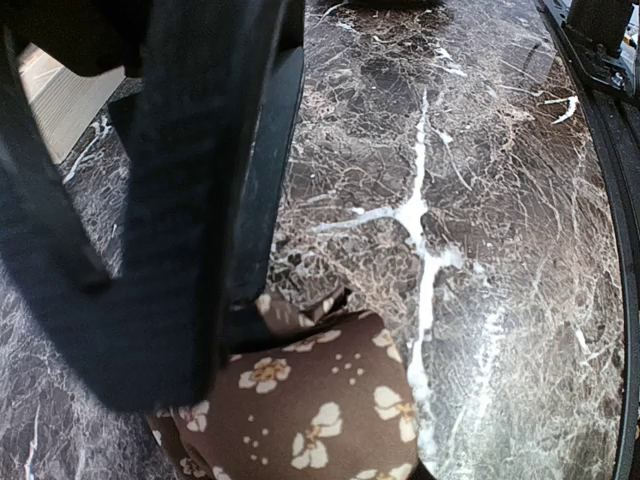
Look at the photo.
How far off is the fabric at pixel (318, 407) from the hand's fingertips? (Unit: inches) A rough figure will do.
2
